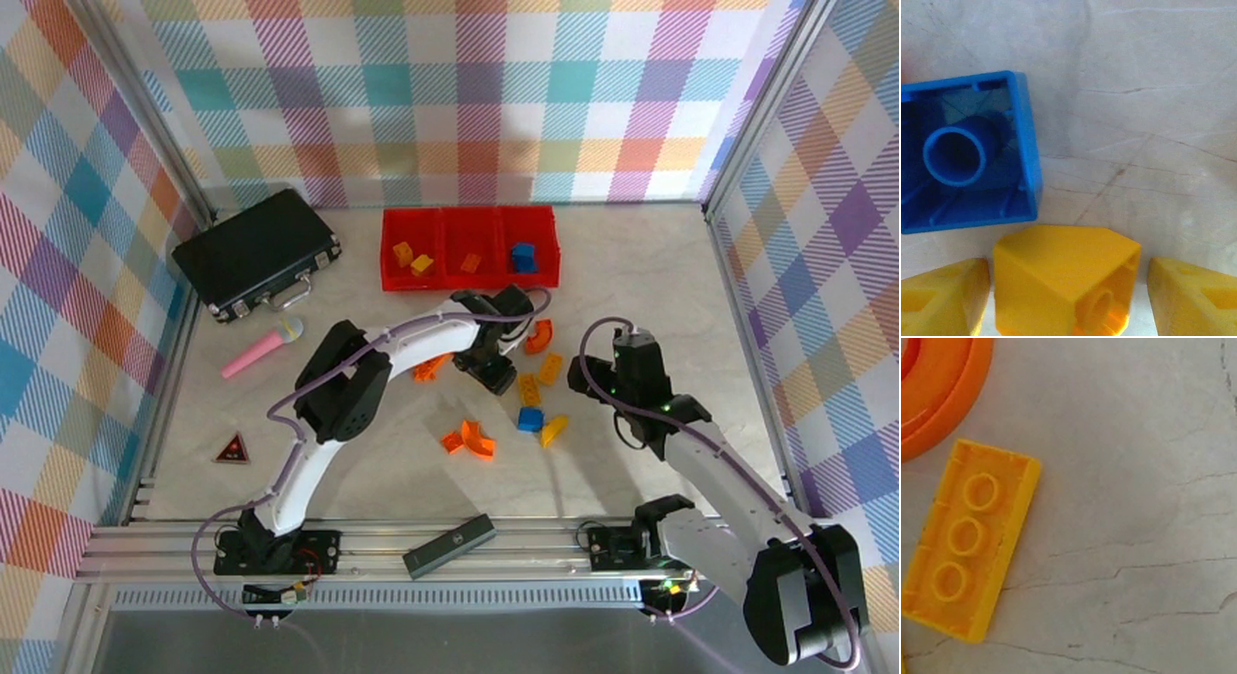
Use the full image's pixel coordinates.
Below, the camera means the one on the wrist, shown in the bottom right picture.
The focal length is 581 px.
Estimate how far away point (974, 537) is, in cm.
19.9
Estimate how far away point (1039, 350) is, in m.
0.221
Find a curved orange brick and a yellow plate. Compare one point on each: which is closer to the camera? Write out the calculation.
Curved orange brick: pixel (919, 366), depth ~ 22.1 cm
Yellow plate: pixel (971, 539), depth ~ 20.0 cm
Depths: 20.0 < 22.1
Answer: yellow plate
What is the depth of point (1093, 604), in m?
0.190
